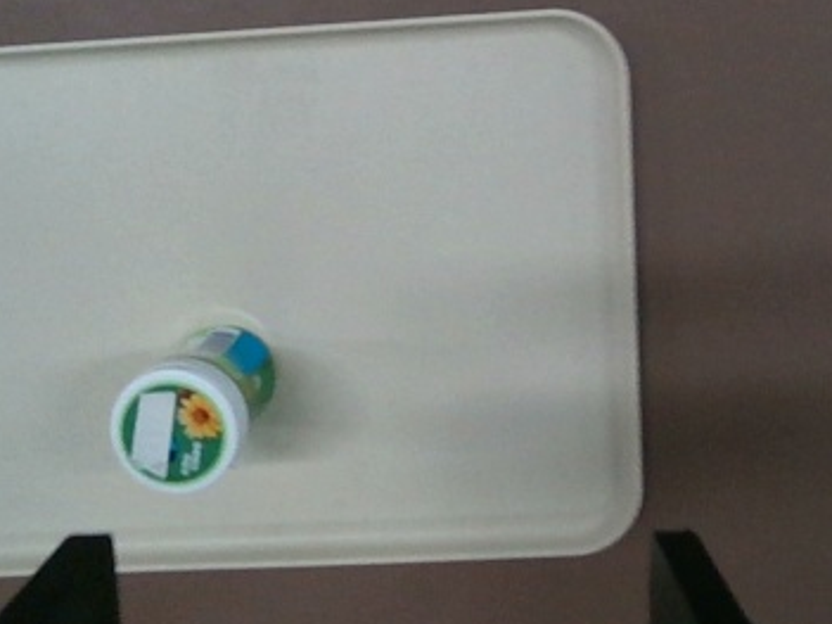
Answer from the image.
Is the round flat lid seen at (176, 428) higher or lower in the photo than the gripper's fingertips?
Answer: higher
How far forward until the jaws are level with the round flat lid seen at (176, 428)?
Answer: 215 millimetres
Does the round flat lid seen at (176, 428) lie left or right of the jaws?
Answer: left
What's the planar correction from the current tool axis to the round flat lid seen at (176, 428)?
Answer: left 102 millimetres, down 59 millimetres
